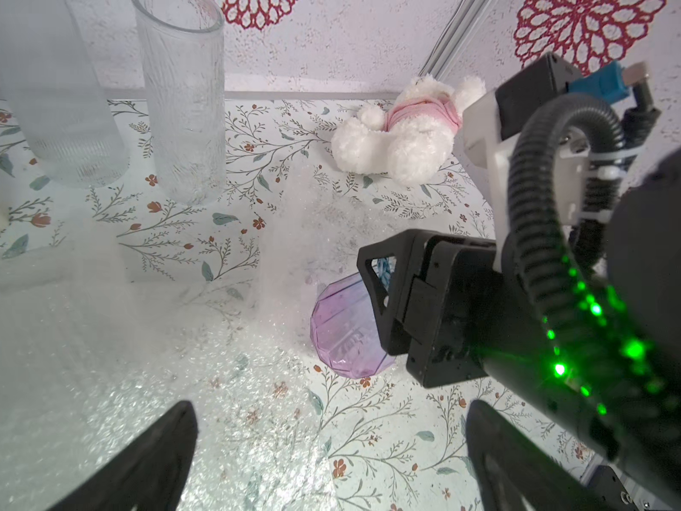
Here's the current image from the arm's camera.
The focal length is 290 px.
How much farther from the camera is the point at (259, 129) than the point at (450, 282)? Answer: 333 mm
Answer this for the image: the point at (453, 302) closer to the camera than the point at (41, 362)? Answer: Yes
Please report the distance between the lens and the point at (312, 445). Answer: 294 mm
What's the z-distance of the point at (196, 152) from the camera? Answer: 298 mm
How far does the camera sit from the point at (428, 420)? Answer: 351 mm
